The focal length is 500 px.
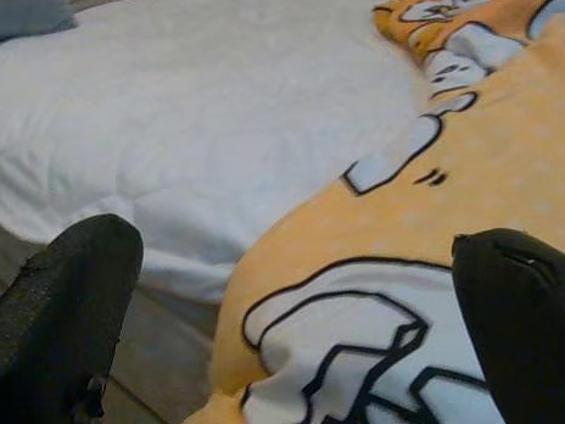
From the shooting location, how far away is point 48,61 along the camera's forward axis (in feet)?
2.861

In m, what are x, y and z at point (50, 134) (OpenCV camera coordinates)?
(-0.304, -0.101, 0.644)

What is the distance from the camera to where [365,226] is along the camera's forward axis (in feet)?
1.131

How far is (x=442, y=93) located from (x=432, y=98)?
11 mm

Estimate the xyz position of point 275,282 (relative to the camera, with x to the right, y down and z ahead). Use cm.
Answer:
(-0.4, 4.7, 33.8)

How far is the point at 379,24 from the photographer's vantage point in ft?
2.802

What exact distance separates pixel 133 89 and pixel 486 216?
0.562 m

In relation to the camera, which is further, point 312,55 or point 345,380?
point 312,55

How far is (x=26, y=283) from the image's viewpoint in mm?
71

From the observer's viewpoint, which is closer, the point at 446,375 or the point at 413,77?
the point at 446,375

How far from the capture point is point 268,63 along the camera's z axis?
0.764 metres

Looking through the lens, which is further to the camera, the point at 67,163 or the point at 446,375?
the point at 67,163

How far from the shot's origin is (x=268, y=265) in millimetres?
356

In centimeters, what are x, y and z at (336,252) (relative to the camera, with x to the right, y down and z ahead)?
(3.6, 2.7, 33.3)

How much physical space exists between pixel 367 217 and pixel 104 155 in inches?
14.10

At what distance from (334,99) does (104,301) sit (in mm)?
577

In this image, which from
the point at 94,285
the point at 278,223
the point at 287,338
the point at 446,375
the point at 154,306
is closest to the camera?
the point at 94,285

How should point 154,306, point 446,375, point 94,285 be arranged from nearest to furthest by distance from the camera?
point 94,285, point 446,375, point 154,306

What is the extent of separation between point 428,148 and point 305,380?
0.675 ft

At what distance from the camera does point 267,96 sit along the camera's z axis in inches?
25.89

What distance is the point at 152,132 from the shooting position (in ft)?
1.976

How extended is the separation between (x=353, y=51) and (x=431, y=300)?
579 millimetres

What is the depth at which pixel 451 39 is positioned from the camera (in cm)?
59.5
